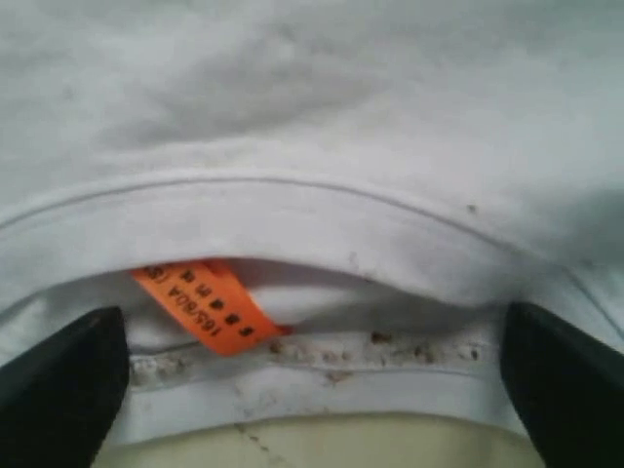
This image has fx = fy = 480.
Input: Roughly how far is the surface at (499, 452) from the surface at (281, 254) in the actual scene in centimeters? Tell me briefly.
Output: roughly 8.6 cm
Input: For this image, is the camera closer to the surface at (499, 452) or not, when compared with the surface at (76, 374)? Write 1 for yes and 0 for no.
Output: 0
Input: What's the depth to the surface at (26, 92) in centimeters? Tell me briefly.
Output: Roughly 10.9 cm.
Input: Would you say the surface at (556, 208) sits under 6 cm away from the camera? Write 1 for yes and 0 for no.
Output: 0
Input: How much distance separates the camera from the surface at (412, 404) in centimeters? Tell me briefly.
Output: Looks like 12.5 cm.
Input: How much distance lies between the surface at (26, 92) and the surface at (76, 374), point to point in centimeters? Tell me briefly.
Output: About 6.3 cm.
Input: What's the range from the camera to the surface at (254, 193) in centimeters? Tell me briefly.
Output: About 11.1 cm from the camera.
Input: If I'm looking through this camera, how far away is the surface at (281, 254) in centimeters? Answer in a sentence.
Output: Its depth is about 10.8 cm.
